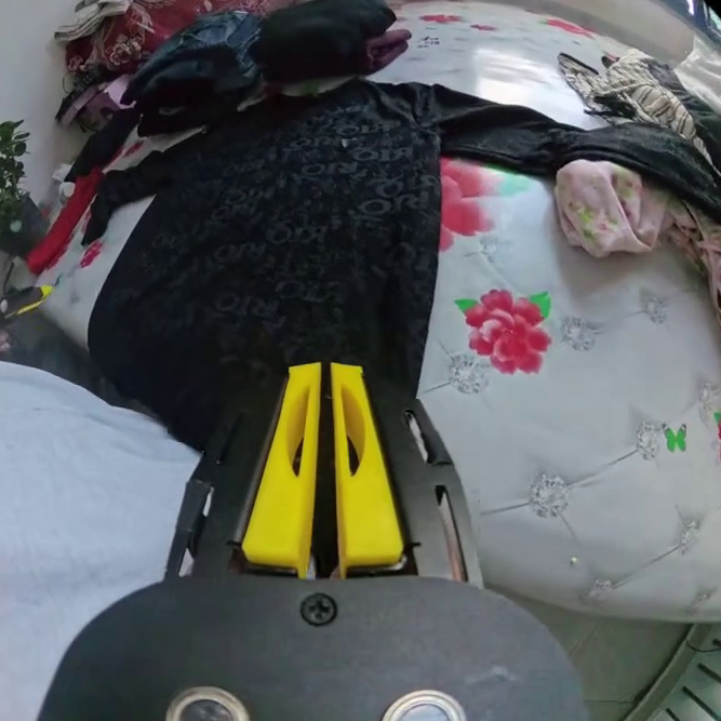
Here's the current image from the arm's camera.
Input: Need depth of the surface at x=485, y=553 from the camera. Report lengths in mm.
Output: 204 mm
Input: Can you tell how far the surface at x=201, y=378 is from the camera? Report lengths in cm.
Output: 28.7 cm
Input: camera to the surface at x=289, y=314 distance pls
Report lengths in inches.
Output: 11.5 in
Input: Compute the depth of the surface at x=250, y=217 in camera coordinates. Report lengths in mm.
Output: 353 mm
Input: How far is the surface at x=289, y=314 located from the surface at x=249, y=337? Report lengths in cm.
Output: 4.8 cm
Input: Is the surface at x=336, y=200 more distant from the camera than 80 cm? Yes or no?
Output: No
